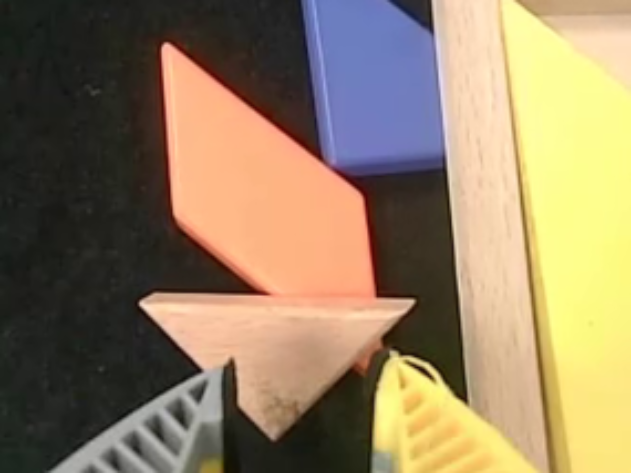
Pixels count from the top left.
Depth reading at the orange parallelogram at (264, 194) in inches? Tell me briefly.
6.2 inches.
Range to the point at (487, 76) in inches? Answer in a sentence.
I'd say 6.5 inches.
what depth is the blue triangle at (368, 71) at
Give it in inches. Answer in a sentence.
The camera is 6.6 inches from the blue triangle at (368, 71).
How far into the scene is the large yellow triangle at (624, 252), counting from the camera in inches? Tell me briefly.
About 6.1 inches from the camera.
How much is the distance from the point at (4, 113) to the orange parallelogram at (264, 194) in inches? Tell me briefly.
Looks like 2.2 inches.
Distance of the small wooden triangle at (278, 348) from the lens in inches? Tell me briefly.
Around 5.7 inches.
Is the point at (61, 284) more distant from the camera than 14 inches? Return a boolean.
false
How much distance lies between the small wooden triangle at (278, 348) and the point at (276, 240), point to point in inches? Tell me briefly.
About 0.8 inches apart.
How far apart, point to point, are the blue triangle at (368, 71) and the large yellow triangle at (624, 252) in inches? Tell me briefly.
Close to 2.3 inches.
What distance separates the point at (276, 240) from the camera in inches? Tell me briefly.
Roughly 6.1 inches.
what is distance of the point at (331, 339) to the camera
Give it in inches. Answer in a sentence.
The point at (331, 339) sits about 5.7 inches away.
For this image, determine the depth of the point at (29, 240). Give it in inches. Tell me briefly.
Around 6.3 inches.
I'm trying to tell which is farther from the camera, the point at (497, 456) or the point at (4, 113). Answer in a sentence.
The point at (4, 113) sits farther back.
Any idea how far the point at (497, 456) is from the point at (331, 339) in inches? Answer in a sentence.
My estimate is 1.8 inches.
